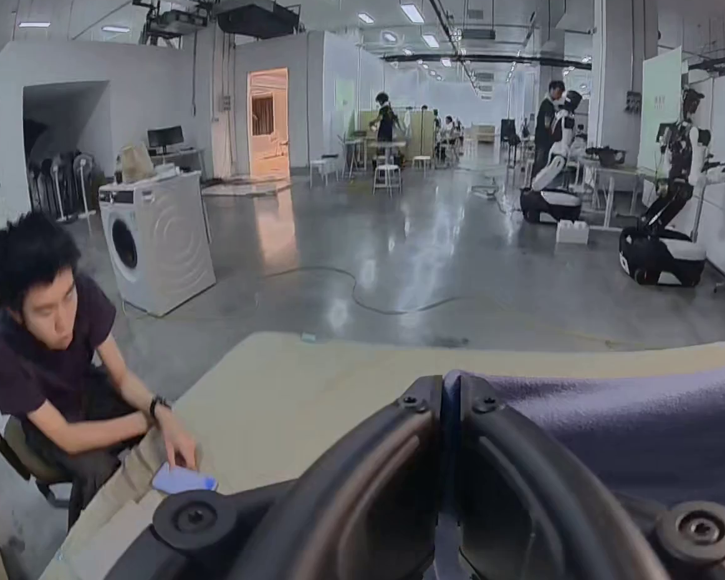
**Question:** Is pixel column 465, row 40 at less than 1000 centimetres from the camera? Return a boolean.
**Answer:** true

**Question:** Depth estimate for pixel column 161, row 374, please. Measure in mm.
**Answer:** The camera is 1686 millimetres from pixel column 161, row 374.

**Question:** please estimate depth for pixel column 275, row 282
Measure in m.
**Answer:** It's roughly 2.678 metres from the lens.

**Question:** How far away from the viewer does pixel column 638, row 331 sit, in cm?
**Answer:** 161.1 centimetres.

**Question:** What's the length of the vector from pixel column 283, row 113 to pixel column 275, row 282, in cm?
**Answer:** 525.6 centimetres

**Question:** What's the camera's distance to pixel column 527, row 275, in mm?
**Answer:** 2460 millimetres from the camera.

